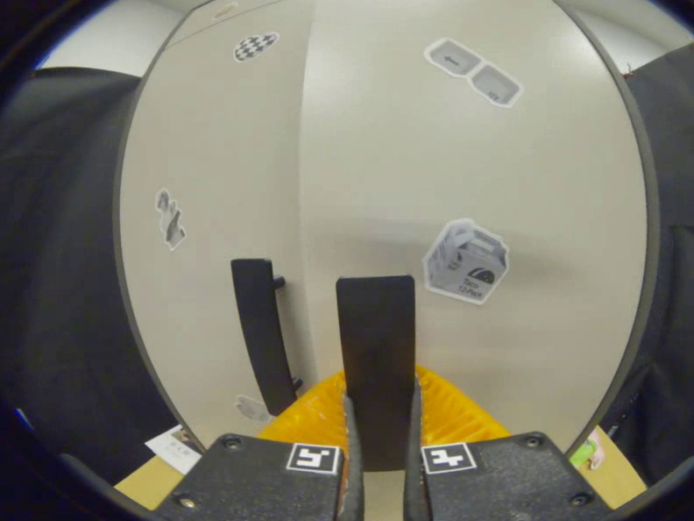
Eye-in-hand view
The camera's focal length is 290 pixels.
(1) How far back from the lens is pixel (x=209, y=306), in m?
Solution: roughly 0.223 metres
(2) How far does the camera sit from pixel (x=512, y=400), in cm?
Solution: roughly 16.1 centimetres
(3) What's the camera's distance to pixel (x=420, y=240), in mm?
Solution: roughly 161 millimetres
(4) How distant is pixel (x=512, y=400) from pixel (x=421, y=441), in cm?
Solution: roughly 14.5 centimetres
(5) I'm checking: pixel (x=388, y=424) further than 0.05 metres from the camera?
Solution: yes
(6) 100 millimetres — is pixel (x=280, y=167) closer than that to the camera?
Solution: no
